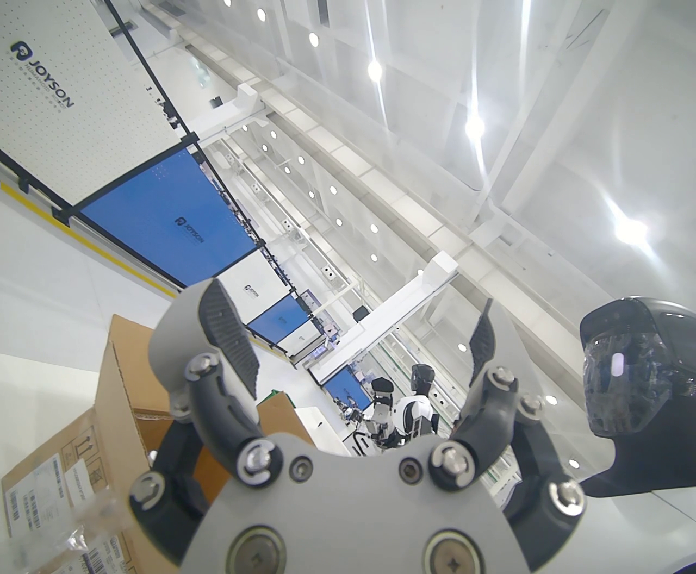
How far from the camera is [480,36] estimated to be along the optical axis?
3.303 meters

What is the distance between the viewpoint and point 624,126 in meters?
2.773

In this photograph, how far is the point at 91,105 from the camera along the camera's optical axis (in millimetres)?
1442

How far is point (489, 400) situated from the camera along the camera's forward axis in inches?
2.97

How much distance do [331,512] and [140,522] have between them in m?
0.050

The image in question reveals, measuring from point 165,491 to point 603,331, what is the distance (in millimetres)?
582

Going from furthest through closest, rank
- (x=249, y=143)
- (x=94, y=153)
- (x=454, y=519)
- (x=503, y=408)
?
(x=249, y=143) → (x=94, y=153) → (x=503, y=408) → (x=454, y=519)

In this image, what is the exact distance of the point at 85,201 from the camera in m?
1.756

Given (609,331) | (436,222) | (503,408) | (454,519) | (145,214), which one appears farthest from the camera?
(436,222)

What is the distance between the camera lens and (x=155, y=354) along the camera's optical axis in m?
0.080

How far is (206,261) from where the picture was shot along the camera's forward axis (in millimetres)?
2758

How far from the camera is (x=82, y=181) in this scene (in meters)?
1.672

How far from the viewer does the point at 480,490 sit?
0.058m

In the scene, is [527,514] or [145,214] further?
[145,214]

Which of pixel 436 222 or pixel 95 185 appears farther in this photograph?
pixel 436 222

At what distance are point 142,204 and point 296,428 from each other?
2.371 meters

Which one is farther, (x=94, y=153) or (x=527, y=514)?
(x=94, y=153)

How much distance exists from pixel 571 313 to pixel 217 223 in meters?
5.838

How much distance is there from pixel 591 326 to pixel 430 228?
17.993 ft

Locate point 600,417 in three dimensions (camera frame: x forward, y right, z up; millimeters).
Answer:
(362, 368, -197)

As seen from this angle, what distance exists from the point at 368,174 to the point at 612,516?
6659 mm

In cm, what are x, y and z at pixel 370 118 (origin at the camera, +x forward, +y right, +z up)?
(553.4, 31.6, 365.3)

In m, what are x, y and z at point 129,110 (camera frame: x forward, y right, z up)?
(1.575, -1.481, 1.157)
